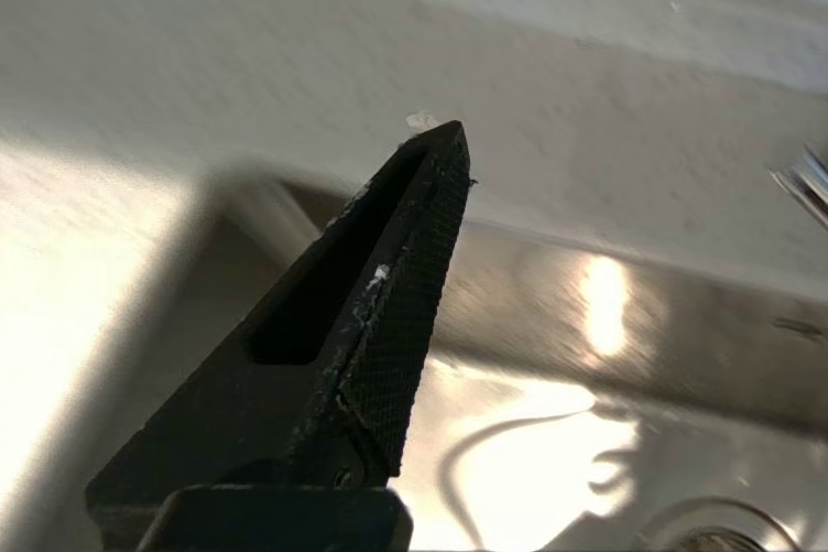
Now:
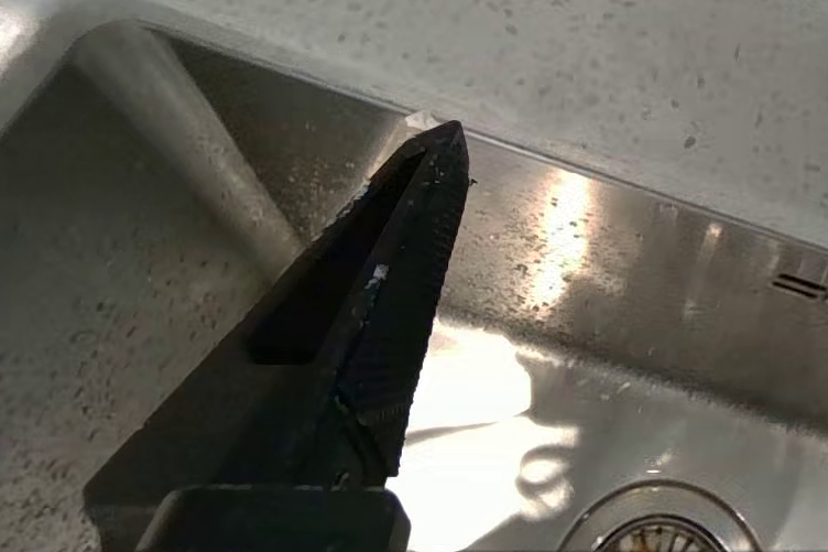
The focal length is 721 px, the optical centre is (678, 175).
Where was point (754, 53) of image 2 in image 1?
[735, 144]
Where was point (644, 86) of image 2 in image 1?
[647, 183]
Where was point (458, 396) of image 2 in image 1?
[527, 438]
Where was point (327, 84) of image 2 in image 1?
hidden
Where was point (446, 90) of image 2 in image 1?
[496, 204]
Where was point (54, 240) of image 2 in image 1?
[205, 336]
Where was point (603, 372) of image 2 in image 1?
[647, 405]
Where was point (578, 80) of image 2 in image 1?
[595, 184]
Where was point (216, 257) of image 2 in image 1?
hidden
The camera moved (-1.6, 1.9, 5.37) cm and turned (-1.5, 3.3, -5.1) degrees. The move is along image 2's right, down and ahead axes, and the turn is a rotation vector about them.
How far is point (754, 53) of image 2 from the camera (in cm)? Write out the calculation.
Same point in image 1: (735, 144)
Lens distortion: small
Without the rotation = (735, 144) rotated by (1.5, -3.3, 5.1) degrees = (697, 129)
Parallax in y = 129 - 53 = 76 px
Pixels from centre = 129 - 175 = -46 px
Depth = (focal length · move down - pixels from centre · move ahead) / parallax = (721 · 1.9 - (-46) · 5.37) / 76 = (1369.9 - (-247.02)) / 76 = 1616.92 / 76 = 21.3 cm
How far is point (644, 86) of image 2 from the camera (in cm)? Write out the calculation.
Same point in image 1: (647, 183)
Lens distortion: small
Without the rotation = (647, 183) rotated by (1.5, -3.3, 5.1) degrees = (606, 159)
Parallax in y = 159 - 86 = 73 px
Pixels from centre = 159 - 175 = -16 px
Depth = (focal length · move down - pixels from centre · move ahead) / parallax = (721 · 1.9 - (-16) · 5.37) / 73 = (1369.9 - (-85.92)) / 73 = 1455.82 / 73 = 19.9 cm
